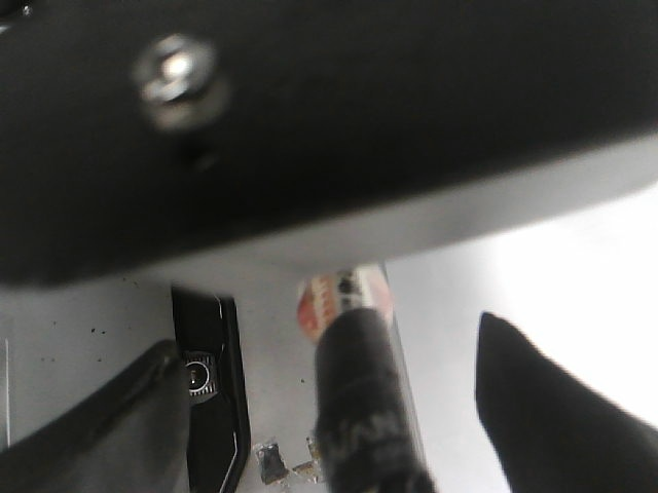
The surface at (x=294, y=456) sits 1.031 m from the camera.
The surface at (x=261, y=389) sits 1.069 m from the camera.
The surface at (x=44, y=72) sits 0.103 m from the camera.
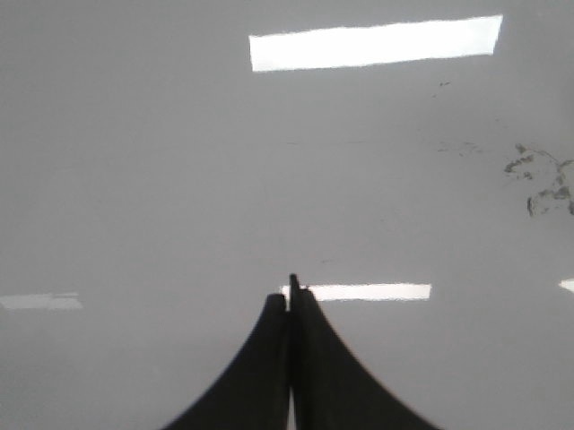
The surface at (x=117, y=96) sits 0.380 m from the camera.
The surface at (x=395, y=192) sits 0.348 m from the camera.
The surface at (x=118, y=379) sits 0.329 m from the camera.
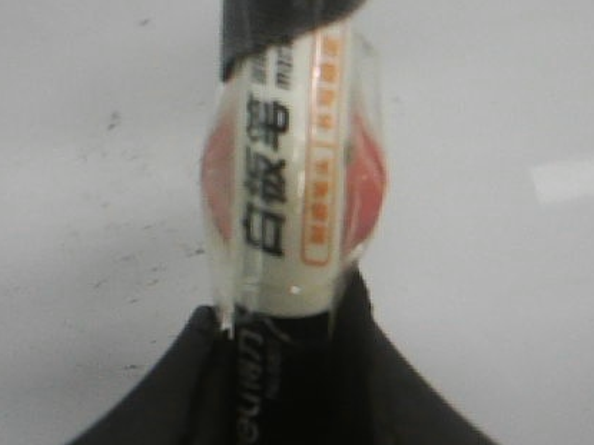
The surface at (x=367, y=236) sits 0.117 m from the camera.
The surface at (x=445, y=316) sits 0.310 m from the camera.
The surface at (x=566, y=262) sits 0.292 m from the camera.
